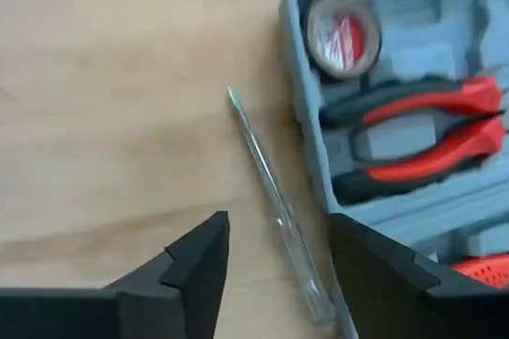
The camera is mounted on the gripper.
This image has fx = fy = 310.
whats the distance gripper tips -> the red-handled pliers
(A) 55 millimetres (B) 93 millimetres (C) 259 millimetres (D) 155 millimetres
(D)
For a student exercise: find the displacement, in the gripper frame, from the fingertips to the red handle at (474, 102).
(A) right 108 millimetres, down 36 millimetres, forward 66 millimetres (B) right 108 millimetres, up 36 millimetres, forward 66 millimetres (C) left 108 millimetres, up 36 millimetres, forward 66 millimetres (D) left 108 millimetres, down 36 millimetres, forward 66 millimetres
(B)
how much left or right till im lined up with the tape roll
(A) left 34 millimetres (B) right 34 millimetres
(B)
Hey, is the red-handled screwdriver at (495, 269) within 300 millimetres of your fingertips right now?
(A) No (B) Yes
(B)
how much further does the gripper need to advance to be level with the tape roll
(A) 120 millimetres (B) 224 millimetres (C) 64 millimetres (D) 35 millimetres
(C)
